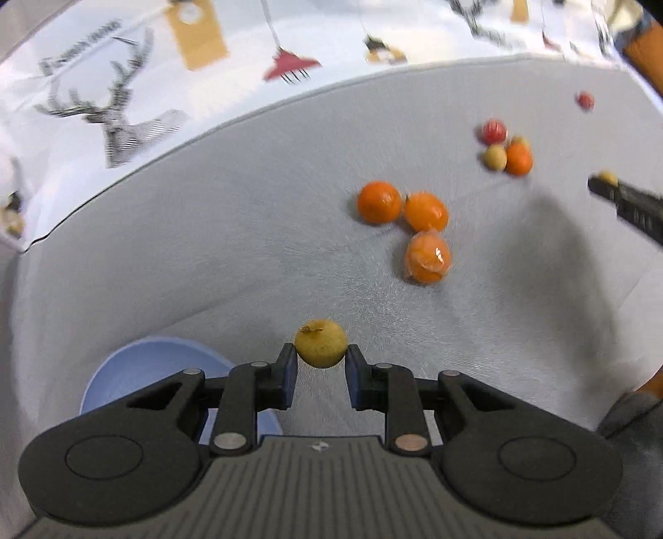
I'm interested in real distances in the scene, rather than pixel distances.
**Question:** For the log: distance between the spot at pixel x=495, y=386 and the spot at pixel x=473, y=414?
**Answer:** 201mm

**Question:** Give me the depth of the spot at pixel x=209, y=62.
**Answer:** 332mm

**Question:** Is the spot at pixel x=473, y=414 more than 43mm from where the picture was taken?
**Answer:** yes

